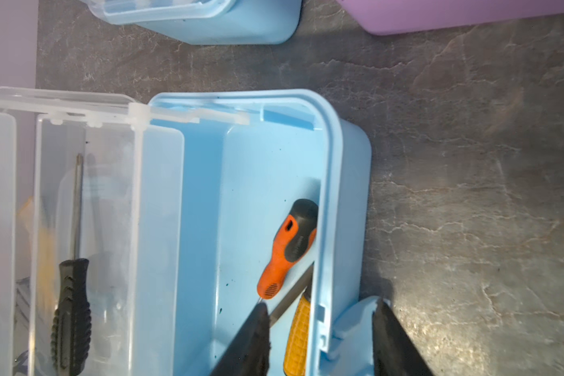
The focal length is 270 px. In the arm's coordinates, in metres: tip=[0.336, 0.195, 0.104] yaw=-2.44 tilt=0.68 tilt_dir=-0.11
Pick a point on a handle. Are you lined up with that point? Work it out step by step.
Handle: pixel (296, 351)
Going straight down, the gripper lands at: (388, 251)
Gap right in the picture ≈ -0.058 m
Gap up in the picture ≈ -0.067 m
Picture right, in the arm's axes = (cos(yaw), sin(yaw)) = (cos(-2.44), sin(-2.44)) = (-0.764, -0.645)
Picture up, in the arm's axes = (-sin(yaw), cos(yaw)) = (0.645, -0.764)
Move = gap right * picture right + gap up * picture up = -0.058 * (-0.764, -0.645) + (-0.067) * (0.645, -0.764) = (0.001, 0.089) m
New position = tip + move = (0.336, 0.195) + (0.001, 0.089) = (0.337, 0.284) m
Distance to move = sqrt(0.001^2 + 0.089^2) = 0.089 m
Lined up (within 0.02 m)? 0.089 >= 0.02, so no
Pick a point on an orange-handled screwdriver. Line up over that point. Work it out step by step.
Orange-handled screwdriver: pixel (296, 234)
Going straight down, the gripper lands at: (388, 251)
Gap right in the picture ≈ -0.050 m
Gap up in the picture ≈ 0.011 m
Picture right, in the arm's axes = (cos(yaw), sin(yaw)) = (cos(-2.44), sin(-2.44)) = (-0.764, -0.645)
Picture up, in the arm's axes = (-sin(yaw), cos(yaw)) = (0.645, -0.764)
Move = gap right * picture right + gap up * picture up = -0.050 * (-0.764, -0.645) + 0.011 * (0.645, -0.764) = (0.045, 0.024) m
New position = tip + move = (0.336, 0.195) + (0.045, 0.024) = (0.381, 0.219) m
Distance to move = sqrt(0.045^2 + 0.024^2) = 0.051 m
Lined up before moving (within 0.02 m)? 0.051 >= 0.02, so no
